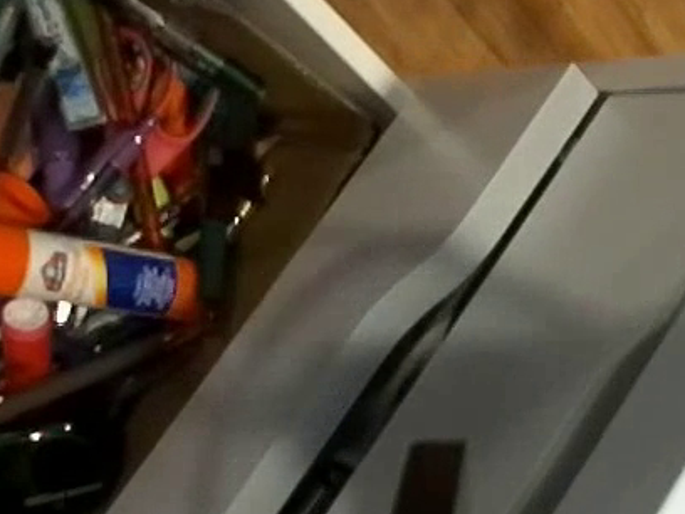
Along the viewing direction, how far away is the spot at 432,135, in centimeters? Looks like 49.0cm.
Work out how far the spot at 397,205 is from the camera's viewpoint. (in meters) It's 0.473m away.
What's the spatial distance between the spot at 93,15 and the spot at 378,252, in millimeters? Straight line: 177mm.
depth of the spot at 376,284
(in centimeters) About 44.0cm.
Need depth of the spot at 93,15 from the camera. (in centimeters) Around 54.8cm.
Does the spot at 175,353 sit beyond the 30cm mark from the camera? Yes
